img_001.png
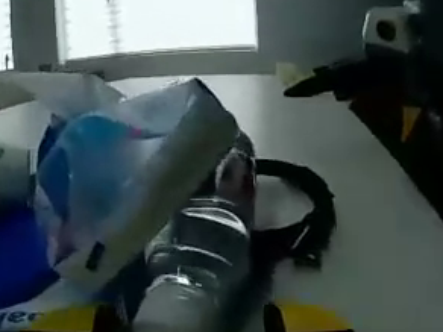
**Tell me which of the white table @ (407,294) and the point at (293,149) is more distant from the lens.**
The point at (293,149).

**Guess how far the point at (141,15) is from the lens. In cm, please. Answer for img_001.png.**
Approx. 230.4 centimeters.

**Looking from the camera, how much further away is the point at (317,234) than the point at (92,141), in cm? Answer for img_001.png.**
Approx. 9.1 centimeters.

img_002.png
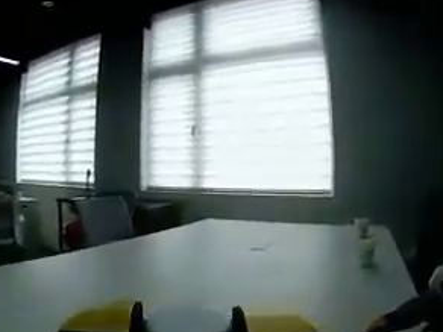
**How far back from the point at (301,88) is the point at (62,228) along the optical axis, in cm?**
Approx. 56.5 centimeters.

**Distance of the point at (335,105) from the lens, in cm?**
Approx. 225.5 centimeters.

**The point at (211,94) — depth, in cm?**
Approx. 277.4 centimeters.

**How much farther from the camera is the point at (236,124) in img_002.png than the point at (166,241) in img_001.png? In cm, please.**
252.8 centimeters.

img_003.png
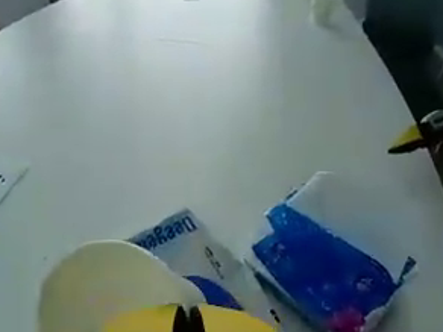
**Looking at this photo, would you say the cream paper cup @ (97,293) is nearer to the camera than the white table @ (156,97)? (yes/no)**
Yes.

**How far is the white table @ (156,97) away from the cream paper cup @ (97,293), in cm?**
Approx. 42.8 centimeters.

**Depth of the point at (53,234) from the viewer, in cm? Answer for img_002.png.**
Approx. 348.9 centimeters.

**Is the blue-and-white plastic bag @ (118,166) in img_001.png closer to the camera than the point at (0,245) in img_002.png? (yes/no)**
Yes.

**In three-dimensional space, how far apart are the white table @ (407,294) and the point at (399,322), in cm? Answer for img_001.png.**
Approx. 2.4 centimeters.

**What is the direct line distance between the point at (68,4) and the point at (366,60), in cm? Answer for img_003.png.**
Approx. 104.4 centimeters.

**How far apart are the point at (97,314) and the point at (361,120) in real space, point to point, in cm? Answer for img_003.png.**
Approx. 48.8 centimeters.

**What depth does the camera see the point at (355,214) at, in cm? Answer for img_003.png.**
Approx. 23.5 centimeters.

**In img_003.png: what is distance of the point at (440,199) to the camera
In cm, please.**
Approx. 36.7 centimeters.

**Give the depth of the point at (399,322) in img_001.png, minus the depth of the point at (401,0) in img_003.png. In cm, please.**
-136.3 centimeters.

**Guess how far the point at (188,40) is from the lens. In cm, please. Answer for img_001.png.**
Approx. 229.8 centimeters.

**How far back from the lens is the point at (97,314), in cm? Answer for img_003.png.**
Approx. 11.0 centimeters.

